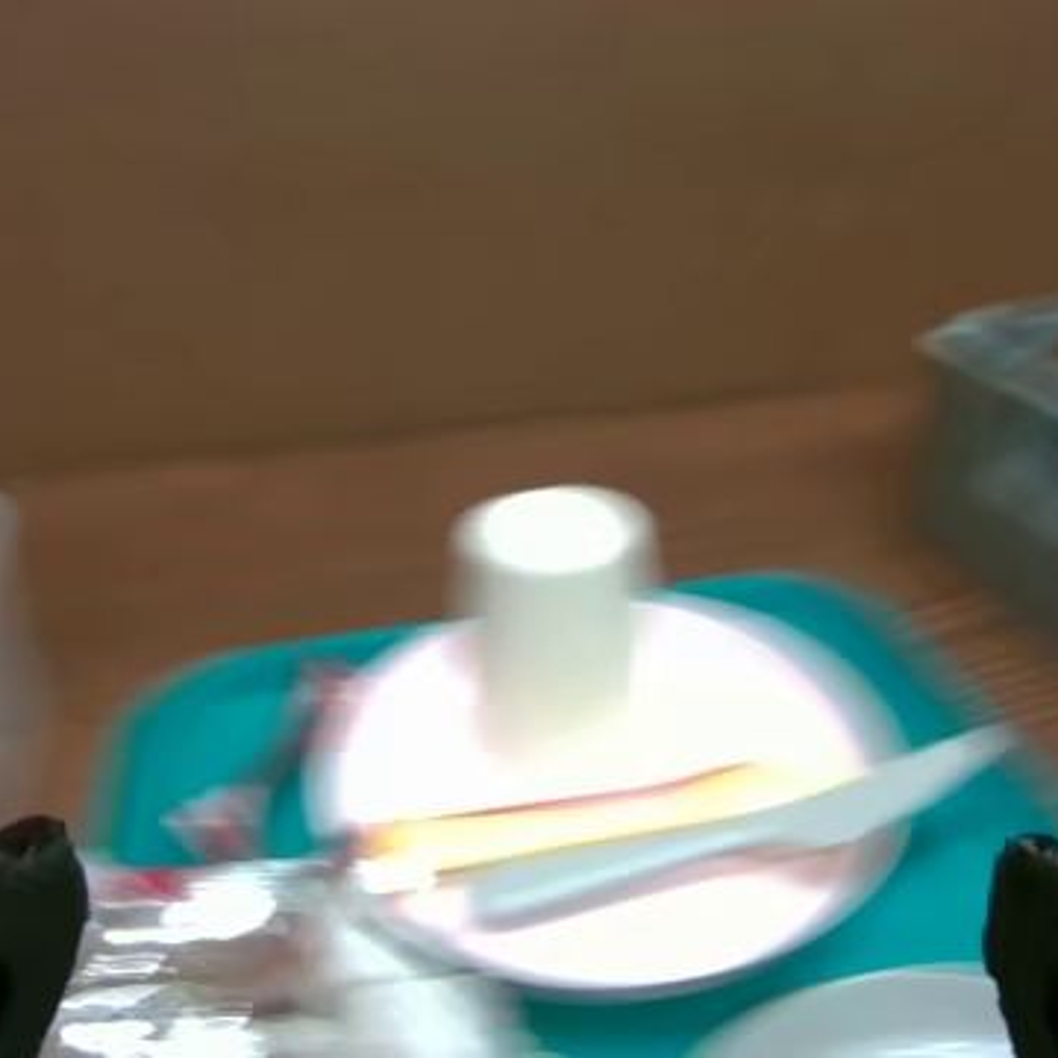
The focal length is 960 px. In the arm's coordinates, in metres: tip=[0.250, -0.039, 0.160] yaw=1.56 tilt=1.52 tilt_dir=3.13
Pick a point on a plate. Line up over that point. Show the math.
Plate: at (903, 1012)
Going straight down, the gripper lands: below the picture
Error right in the picture ≈ 0.099 m
Error up in the picture ≈ 0.087 m
Picture right, in the arm's axes = (cos(yaw), sin(yaw)) = (cos(1.56), sin(1.56)) = (0.011, 1.000)
Picture up, in the arm's axes = (-sin(yaw), cos(yaw)) = (-1.000, 0.011)
Move = error right * picture right + error up * picture up = 0.099 * (0.011, 1.000) + 0.087 * (-1.000, 0.011) = (-0.086, 0.100) m
New position = tip + move = (0.250, -0.039) + (-0.086, 0.100) = (0.164, 0.061) m
Length of the move = sqrt((-0.086)^2 + 0.100^2) = 0.132 m
Already lined up (within 0.02 m)? 0.132 >= 0.02, so no
